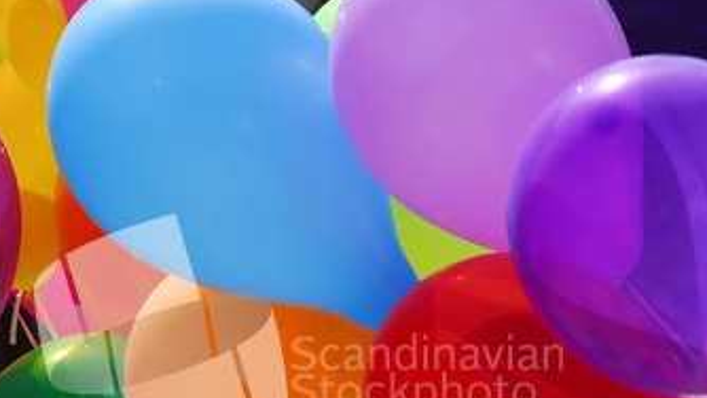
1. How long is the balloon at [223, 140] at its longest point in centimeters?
30.0
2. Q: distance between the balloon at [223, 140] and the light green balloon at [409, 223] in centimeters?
17.5
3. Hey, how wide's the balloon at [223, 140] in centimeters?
20.2
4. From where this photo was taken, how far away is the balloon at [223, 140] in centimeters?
107.7
